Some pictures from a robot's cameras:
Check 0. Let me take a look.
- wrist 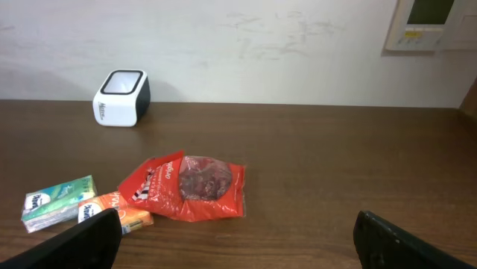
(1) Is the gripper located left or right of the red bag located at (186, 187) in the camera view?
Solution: Right
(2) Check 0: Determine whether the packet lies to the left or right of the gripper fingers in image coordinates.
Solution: Left
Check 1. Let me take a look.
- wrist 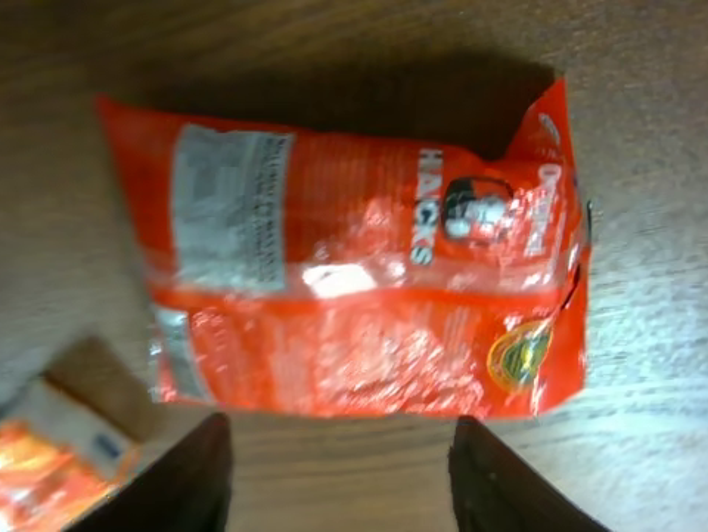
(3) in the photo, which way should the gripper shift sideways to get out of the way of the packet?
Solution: Right
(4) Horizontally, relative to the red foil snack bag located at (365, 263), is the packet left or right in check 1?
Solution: Left
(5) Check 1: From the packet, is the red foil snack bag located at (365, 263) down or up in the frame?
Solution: Up
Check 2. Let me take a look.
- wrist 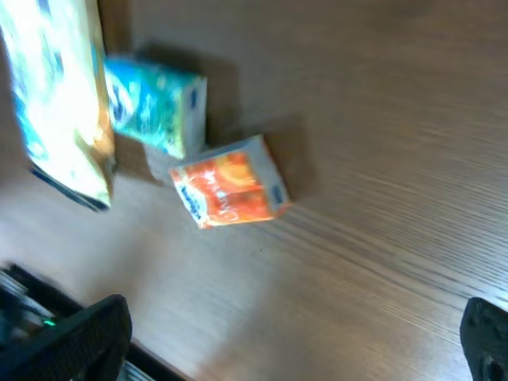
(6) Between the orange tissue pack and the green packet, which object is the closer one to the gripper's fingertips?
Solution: The orange tissue pack
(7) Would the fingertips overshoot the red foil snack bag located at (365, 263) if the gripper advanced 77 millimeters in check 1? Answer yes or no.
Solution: Yes
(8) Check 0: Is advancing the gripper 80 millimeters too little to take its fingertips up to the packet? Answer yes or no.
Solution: Yes
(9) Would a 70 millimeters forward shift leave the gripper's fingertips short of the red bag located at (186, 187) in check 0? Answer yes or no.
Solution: Yes
